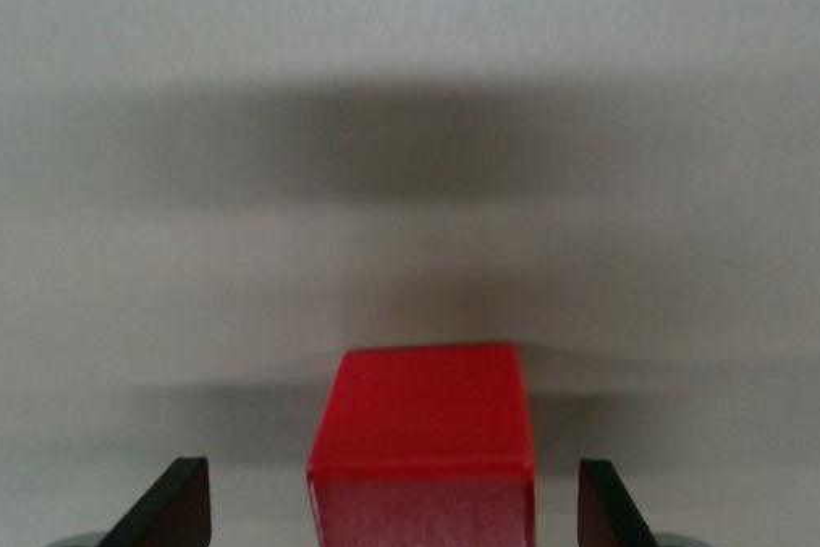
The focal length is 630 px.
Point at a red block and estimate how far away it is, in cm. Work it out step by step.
Position in the image: (421, 463)
Edges: (309, 486), (533, 480)
Apparent size = √((533 − 309)² + (486 − 480)²) = 224 px
True size ≈ 4.7 cm
Distance = focal length × true size / apparent size = 630 × 4.7 / 224 = 13.2 cm
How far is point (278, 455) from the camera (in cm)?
18.4
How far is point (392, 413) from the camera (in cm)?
14.6
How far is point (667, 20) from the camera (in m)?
0.140
